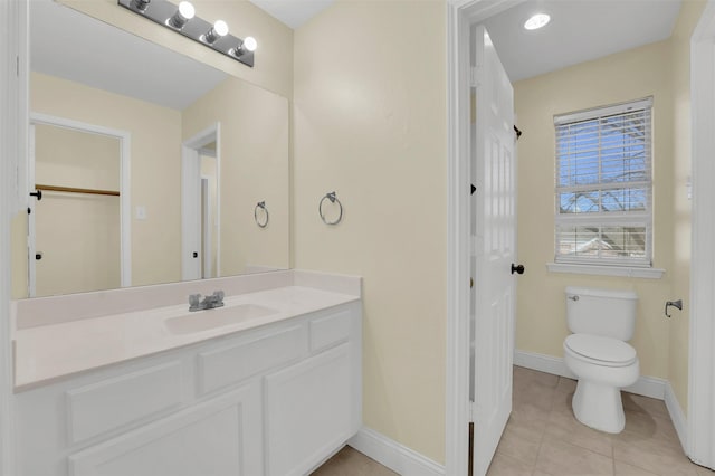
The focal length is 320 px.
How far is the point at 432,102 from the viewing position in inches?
56.9

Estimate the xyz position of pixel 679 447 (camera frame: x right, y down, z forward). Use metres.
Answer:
(1.75, 1.14, 1.73)

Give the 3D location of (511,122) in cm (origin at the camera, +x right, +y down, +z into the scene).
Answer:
(95, -72, 196)

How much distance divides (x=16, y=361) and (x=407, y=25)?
1888 millimetres

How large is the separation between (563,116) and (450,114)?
182 centimetres

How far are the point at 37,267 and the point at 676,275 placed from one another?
3.31 metres

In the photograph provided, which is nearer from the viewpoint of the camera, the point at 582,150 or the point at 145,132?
the point at 145,132

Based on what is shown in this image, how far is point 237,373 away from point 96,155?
1.10m

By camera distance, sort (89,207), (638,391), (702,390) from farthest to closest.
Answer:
(638,391), (702,390), (89,207)

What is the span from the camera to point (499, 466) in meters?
1.61

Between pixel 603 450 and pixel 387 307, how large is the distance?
1433 millimetres

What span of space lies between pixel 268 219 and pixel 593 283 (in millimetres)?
2462

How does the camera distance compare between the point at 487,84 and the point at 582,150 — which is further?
the point at 582,150

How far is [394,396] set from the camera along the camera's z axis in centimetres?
159

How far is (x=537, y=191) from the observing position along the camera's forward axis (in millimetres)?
2678

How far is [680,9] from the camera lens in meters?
1.84

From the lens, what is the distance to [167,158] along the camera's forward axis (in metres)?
1.56

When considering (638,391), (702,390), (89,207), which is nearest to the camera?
(89,207)

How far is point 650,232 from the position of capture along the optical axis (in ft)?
7.52

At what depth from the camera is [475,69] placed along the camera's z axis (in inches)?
55.9

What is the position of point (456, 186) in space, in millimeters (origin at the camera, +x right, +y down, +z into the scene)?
(422, -222, 1354)

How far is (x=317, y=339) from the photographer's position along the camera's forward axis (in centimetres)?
145
